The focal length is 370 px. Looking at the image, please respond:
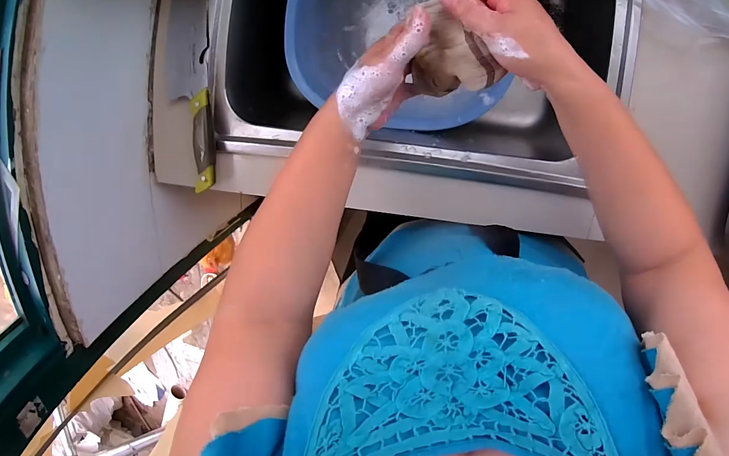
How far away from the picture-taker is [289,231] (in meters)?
0.31

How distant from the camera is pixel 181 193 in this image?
0.57m

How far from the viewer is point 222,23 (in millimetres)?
392

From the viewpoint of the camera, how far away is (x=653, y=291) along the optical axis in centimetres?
22.9

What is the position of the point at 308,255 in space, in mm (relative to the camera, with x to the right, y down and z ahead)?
(-49, 24, 322)

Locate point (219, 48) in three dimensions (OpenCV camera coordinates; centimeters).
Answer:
(-19.2, -21.9, 40.3)

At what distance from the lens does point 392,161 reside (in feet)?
1.36

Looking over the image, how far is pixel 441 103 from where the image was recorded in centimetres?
49.7

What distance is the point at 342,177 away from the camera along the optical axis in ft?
1.09

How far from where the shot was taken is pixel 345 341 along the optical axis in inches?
9.37

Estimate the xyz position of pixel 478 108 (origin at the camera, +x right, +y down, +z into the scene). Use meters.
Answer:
(0.148, -0.160, 0.458)

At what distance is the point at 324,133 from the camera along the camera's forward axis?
31.0 cm
